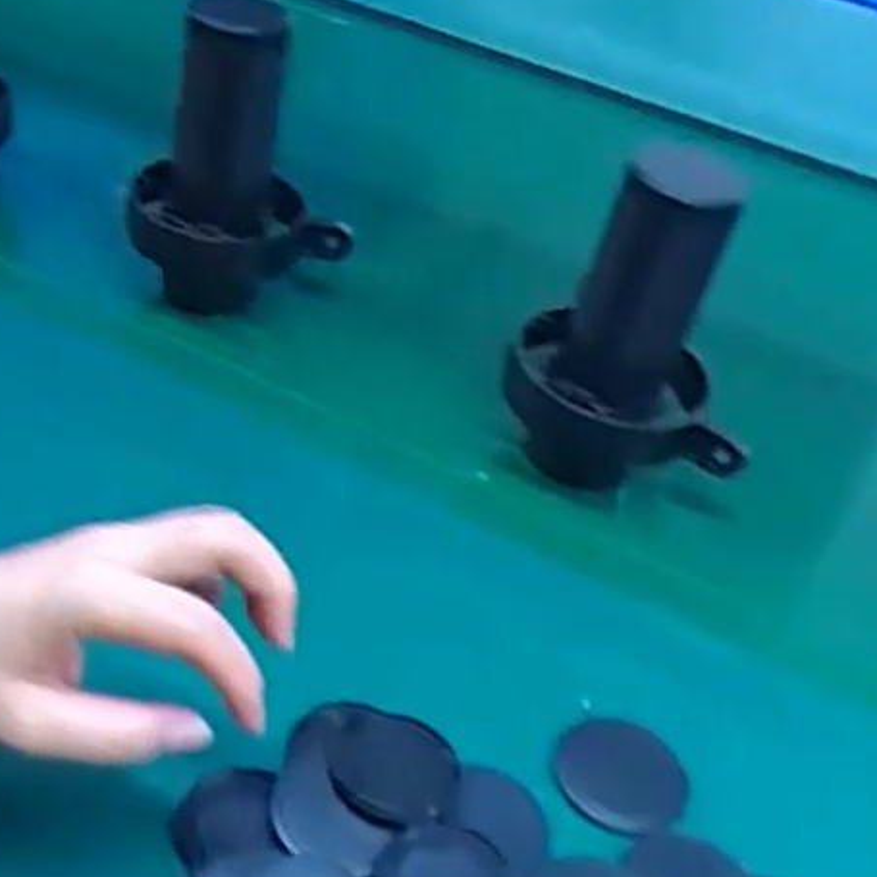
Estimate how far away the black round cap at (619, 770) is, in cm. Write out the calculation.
Edges: (551, 775), (688, 775)
Actual span ≈ 5.3 cm
Apparent span = 688 - 551 = 137 px
Focal length ≈ 1290 px
Depth = focal length · actual span / apparent span = 1290 · 5.3 / 137 = 49.9 cm
